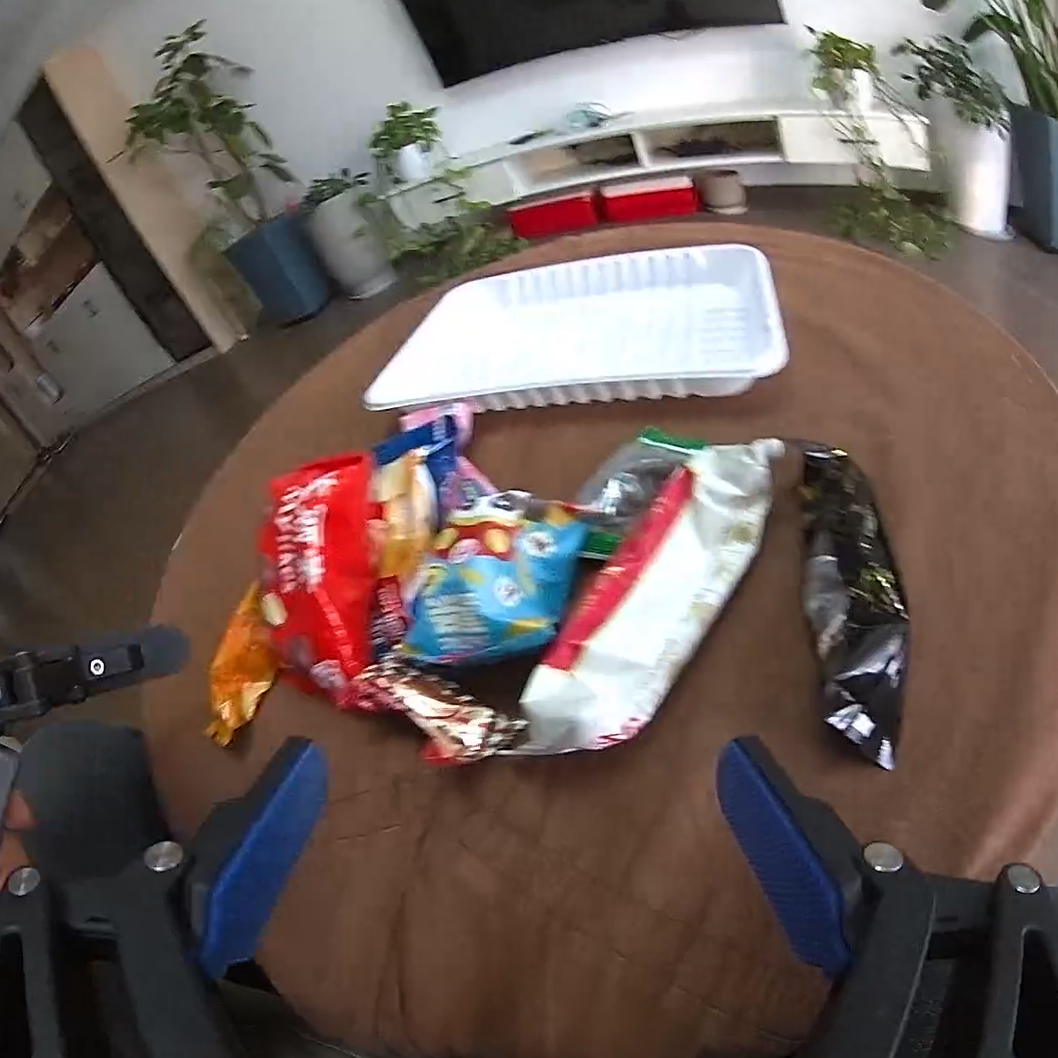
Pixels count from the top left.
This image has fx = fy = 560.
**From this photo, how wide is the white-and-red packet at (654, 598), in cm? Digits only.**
4.7

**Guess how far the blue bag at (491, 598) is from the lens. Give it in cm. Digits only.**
20.5

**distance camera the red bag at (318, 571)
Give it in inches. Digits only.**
9.0

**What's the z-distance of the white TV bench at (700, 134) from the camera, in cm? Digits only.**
153.5

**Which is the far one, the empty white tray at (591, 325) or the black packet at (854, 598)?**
empty white tray

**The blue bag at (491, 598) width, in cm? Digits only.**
6.1

